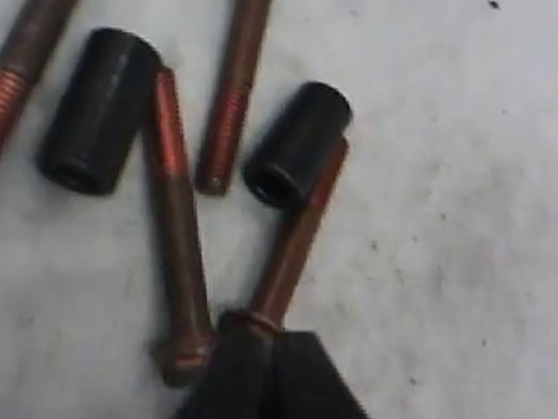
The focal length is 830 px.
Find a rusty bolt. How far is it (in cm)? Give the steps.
Location: (180, 357)
Edges: (173, 73), (186, 385)
Size in the image = √((186 − 173)² + (385 − 73)²) = 312 px
Actual size ≈ 7.4 cm
Depth = focal length × actual size / size in the image = 830 × 7.4 / 312 = 19.7 cm
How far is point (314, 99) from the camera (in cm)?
23.1
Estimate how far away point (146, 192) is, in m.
0.20
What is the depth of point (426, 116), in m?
0.29
